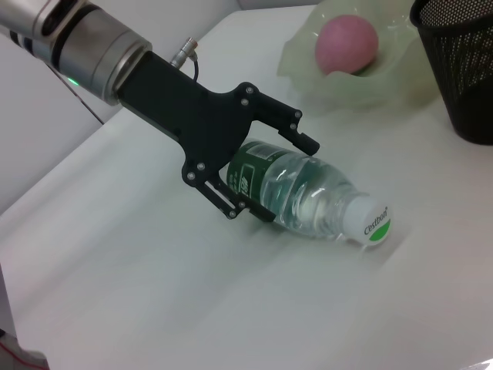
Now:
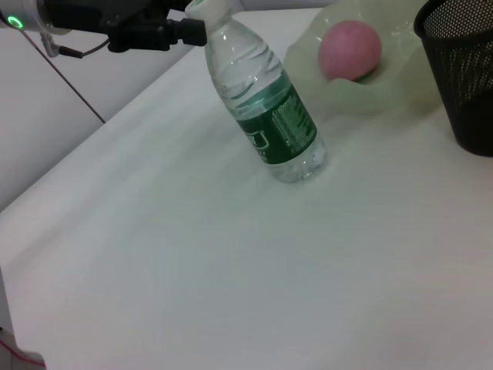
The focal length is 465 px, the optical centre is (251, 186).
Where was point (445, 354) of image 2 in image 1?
[448, 340]
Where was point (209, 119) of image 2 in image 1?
hidden
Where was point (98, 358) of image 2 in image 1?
[100, 356]
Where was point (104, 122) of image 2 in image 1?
[102, 123]
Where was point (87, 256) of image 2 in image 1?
[88, 255]
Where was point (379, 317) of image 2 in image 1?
[381, 306]
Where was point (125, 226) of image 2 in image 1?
[126, 224]
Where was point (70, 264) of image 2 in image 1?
[71, 264]
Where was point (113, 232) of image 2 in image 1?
[113, 231]
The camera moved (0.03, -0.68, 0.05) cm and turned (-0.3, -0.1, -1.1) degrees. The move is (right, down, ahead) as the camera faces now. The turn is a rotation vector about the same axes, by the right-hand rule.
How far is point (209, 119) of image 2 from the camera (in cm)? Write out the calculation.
Same point in image 1: hidden, so can't triangulate
Estimated depth ≈ 64.0 cm
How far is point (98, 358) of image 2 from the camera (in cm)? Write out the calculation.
Same point in image 1: (100, 356)
Lens distortion: small
Without the rotation = (100, 356) rotated by (0.3, 0.1, 1.1) degrees = (98, 350)
Shift in y = 350 − 358 = -8 px, too small to triangulate
Estimated depth ≈ 40.8 cm
